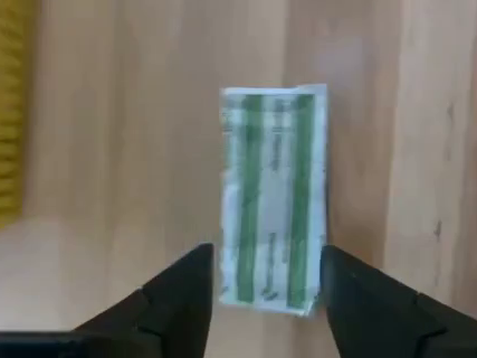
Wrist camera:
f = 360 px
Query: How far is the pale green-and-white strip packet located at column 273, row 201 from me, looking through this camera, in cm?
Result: 14.1 cm from the camera.
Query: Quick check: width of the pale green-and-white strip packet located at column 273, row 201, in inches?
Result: Something like 1.6 in.
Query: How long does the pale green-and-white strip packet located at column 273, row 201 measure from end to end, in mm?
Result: It measures roughly 87 mm.
